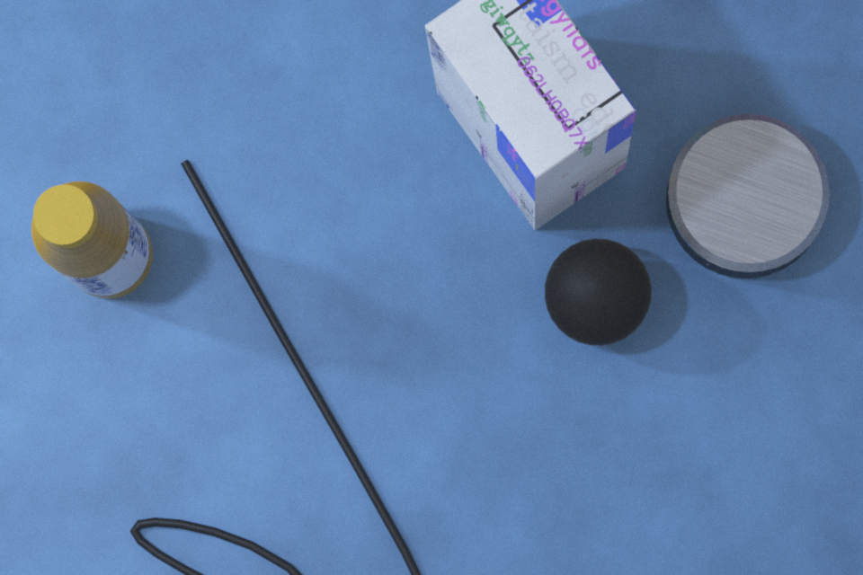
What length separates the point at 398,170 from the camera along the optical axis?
1457 millimetres

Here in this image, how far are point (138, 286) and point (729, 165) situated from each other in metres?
0.33

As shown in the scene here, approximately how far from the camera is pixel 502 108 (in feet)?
4.24

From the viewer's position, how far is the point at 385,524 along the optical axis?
1.43m

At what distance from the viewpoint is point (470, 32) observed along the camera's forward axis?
51.09 inches

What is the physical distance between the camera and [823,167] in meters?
1.42

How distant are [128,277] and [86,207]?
106 mm

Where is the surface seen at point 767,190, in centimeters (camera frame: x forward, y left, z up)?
(141.2, -17.7, 5.2)

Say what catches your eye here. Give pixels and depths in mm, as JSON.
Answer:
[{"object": "ball", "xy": [598, 292], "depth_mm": 1387}, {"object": "can", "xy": [747, 196], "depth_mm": 1412}]

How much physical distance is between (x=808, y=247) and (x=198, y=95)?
1.122 ft

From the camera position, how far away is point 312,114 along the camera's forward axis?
1463 mm

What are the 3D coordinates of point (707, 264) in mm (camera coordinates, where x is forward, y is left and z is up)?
(1424, -147, 12)

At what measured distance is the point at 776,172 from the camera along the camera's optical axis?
141.3 centimetres

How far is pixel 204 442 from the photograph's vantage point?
4.731ft

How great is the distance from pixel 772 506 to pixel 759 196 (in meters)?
0.17
